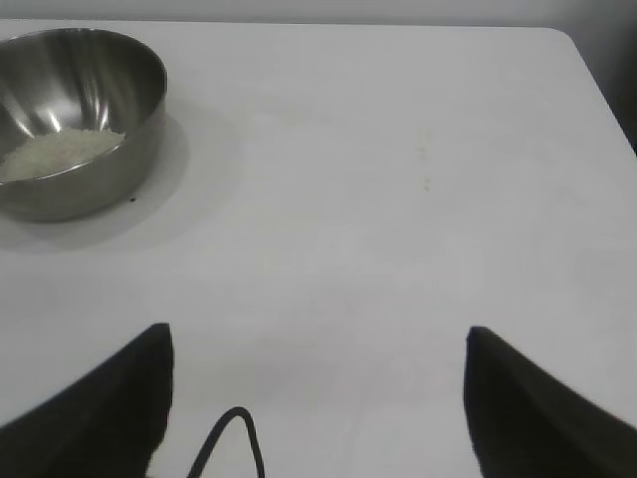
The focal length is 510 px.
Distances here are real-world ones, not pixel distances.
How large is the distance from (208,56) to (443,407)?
488 mm

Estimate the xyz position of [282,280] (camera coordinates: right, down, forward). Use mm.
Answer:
(-32, 42, 410)

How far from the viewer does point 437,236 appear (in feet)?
1.448

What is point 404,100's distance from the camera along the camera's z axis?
0.571 m

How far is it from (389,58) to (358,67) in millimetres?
43

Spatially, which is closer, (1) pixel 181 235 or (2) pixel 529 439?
(2) pixel 529 439

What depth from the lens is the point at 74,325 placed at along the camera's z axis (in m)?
0.383

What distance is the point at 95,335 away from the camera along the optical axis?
0.377 meters

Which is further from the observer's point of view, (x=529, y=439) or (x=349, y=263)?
(x=349, y=263)

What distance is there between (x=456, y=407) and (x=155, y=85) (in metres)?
0.363

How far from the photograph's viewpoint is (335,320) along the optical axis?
0.386 meters

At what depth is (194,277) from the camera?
41.1 cm

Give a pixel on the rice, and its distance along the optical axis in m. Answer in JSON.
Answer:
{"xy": [60, 151], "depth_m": 0.495}

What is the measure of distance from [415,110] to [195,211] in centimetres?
26.4

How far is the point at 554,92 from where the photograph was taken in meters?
0.581

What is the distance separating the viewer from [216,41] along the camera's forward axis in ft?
2.133

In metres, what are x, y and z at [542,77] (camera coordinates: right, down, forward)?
(0.258, -0.176, 0.600)
